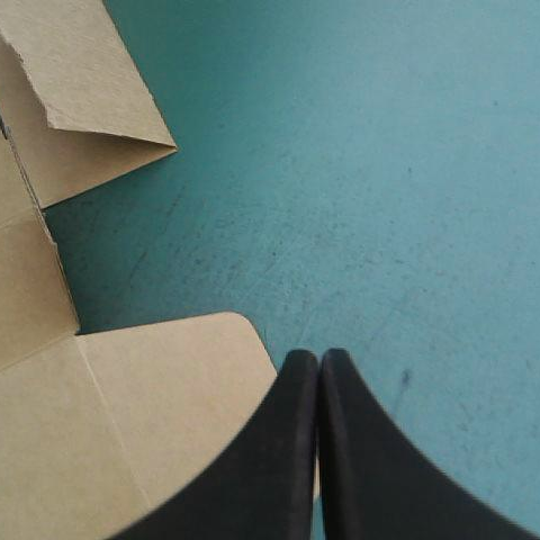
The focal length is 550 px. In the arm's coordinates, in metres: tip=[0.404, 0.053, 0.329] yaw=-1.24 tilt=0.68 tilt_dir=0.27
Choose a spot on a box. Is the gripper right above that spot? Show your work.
Box: pixel (19, 282)
Spot straight below the gripper: (286, 413)
Offset right in the picture ≈ -0.180 m
Offset up in the picture ≈ 0.080 m
Picture right, in the arm's axes = (cos(yaw), sin(yaw)) = (cos(-1.24), sin(-1.24)) = (0.325, -0.946)
Picture up, in the arm's axes = (-sin(yaw), cos(yaw)) = (0.946, 0.325)
Move = offset right * picture right + offset up * picture up = -0.180 * (0.325, -0.946) + 0.080 * (0.946, 0.325) = (0.017, 0.196) m
New position = tip + move = (0.404, 0.053) + (0.017, 0.196) = (0.421, 0.249) m
Length of the move = sqrt(0.017^2 + 0.196^2) = 0.197 m
Lined up (within 0.02 m)? 0.197 >= 0.02, so no
